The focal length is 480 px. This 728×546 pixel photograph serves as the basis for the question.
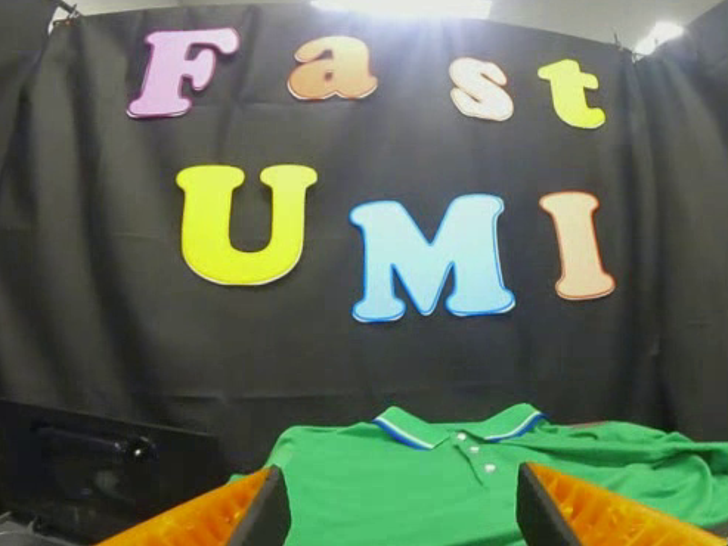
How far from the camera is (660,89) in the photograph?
3.335 ft

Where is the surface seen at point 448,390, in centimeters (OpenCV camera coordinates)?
(17.7, 28.9, 99.6)

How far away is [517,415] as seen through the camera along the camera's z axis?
48.5 cm

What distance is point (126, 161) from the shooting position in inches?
40.15

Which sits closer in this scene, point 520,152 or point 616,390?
point 616,390

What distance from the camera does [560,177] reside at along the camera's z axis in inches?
41.90

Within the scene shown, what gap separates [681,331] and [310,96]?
1.072 meters

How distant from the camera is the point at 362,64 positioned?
1152mm

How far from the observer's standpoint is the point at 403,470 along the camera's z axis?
15.07 inches

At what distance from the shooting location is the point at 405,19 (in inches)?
47.19

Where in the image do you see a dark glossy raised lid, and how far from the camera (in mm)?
(101,465), 474 mm

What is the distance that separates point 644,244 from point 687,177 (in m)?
0.210

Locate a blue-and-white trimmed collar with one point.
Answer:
(411, 428)

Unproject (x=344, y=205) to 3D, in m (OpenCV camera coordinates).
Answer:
(-0.045, -0.174, 1.086)

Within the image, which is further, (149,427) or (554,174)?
(554,174)

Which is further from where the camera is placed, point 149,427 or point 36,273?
point 36,273

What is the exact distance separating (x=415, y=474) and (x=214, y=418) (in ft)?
2.304

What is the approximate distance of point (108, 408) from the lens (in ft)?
2.968

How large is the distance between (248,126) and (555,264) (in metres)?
0.814
